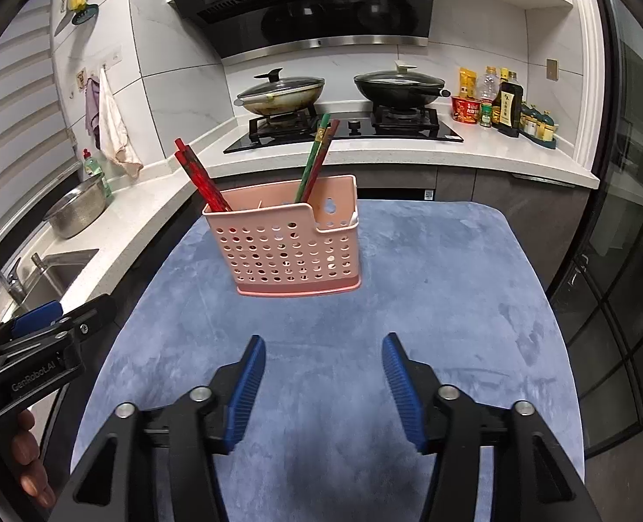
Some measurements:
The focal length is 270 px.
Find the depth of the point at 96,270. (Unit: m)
0.408 meters, roughly.
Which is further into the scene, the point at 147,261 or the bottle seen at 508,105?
The bottle seen at 508,105 is the farther one.
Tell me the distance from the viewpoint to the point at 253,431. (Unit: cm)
Maybe 24.3 centimeters.
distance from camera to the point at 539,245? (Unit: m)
It's 0.754 meters away.
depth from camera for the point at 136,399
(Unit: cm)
Somewhere near 27.3 centimeters.
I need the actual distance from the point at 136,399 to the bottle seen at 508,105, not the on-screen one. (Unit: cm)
~130.0 centimeters
